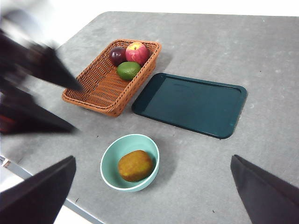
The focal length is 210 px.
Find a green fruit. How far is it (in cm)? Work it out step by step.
Position in the image: (128, 70)
Endpoints: (120, 77), (134, 61)
Size in the image = √((134 - 120)² + (77 - 61)²) = 21 px
True size ≈ 6.1 cm
Distance = focal length × true size / size in the image = 210 × 6.1 / 21 = 61.0 cm
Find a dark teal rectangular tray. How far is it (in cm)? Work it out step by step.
Position in the image: (189, 104)
Endpoints: (144, 88), (239, 115)
Size in the image = √((239 - 144)² + (115 - 88)²) = 99 px
True size ≈ 26.9 cm
Distance = focal length × true size / size in the image = 210 × 26.9 / 99 = 57.1 cm
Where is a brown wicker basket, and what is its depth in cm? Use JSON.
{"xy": [100, 89], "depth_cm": 64.6}
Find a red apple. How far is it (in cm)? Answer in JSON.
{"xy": [136, 52], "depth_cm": 61.8}
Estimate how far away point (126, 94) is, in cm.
53.4
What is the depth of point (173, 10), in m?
0.880
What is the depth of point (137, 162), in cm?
41.7
